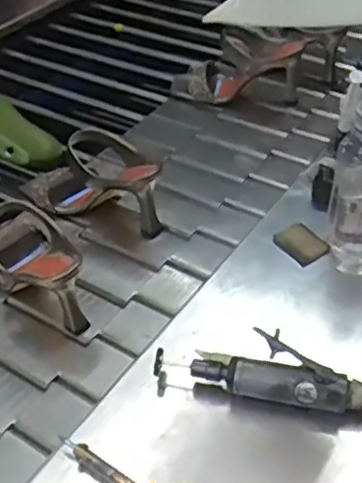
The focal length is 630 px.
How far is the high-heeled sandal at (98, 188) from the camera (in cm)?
83.2
